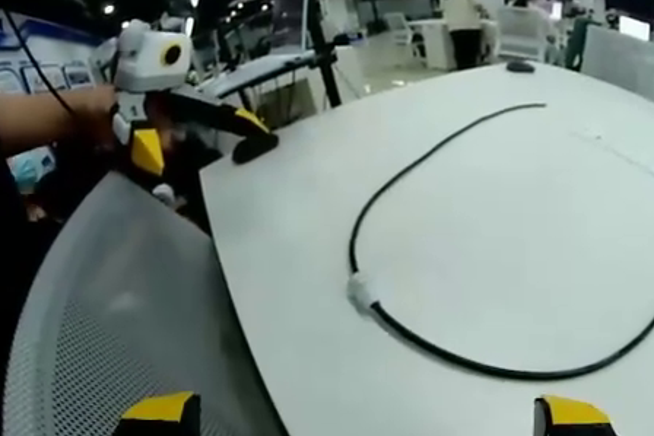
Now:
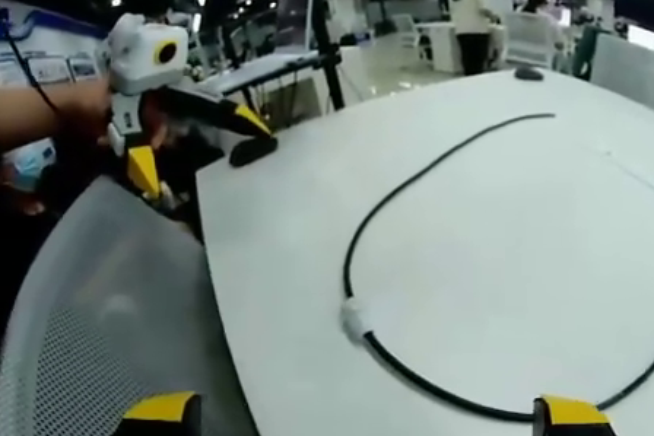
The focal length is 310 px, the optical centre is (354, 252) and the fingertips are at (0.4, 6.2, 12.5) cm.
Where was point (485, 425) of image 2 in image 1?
[490, 386]
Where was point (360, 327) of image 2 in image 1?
[367, 298]
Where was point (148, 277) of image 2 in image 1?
[158, 271]
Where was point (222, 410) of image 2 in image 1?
[237, 400]
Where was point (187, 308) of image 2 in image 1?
[198, 298]
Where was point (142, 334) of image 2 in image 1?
[156, 324]
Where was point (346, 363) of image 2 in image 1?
[355, 333]
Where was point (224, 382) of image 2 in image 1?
[240, 368]
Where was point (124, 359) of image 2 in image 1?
[140, 349]
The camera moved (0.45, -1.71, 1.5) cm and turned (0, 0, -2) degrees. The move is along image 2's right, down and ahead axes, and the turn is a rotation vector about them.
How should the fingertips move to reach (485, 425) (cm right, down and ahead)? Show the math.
Match in image 1: (490, 386)
Lens distortion: too large to triangulate
Depth ~ 16.8 cm
Right of the camera ~ 8.6 cm
Down from the camera ~ 11.4 cm
Offset = (right, down, depth) - fingertips = (8.6, 11.4, 16.8) - (0.4, 6.2, 12.5) = (8.2, 5.2, 4.3) cm
Is that point where the fingertips would close? no
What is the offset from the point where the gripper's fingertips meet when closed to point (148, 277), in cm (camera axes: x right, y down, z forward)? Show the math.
Match in image 1: (158, 271)
Lens distortion: too large to triangulate
Depth ~ 26.0 cm
Right of the camera ~ -20.7 cm
Down from the camera ~ 2.5 cm
Offset = (right, down, depth) - fingertips = (-20.7, 2.5, 26.0) - (0.4, 6.2, 12.5) = (-21.1, -3.7, 13.5) cm
Is that point where the fingertips would close? no
